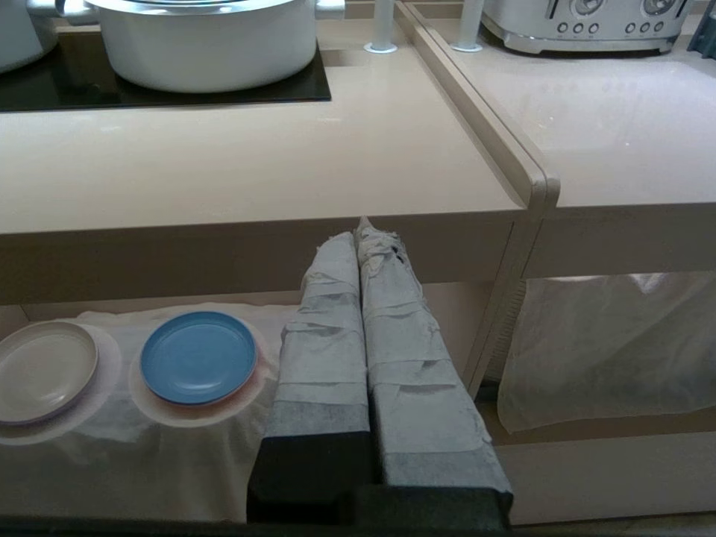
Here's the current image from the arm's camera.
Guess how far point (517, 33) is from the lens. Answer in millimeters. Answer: 827
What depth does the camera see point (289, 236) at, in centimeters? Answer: 46.3
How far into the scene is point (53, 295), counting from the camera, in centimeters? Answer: 47.1
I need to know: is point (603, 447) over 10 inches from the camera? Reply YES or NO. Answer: YES
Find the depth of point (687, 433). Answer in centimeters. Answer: 88.2
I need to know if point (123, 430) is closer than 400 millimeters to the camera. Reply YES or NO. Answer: NO
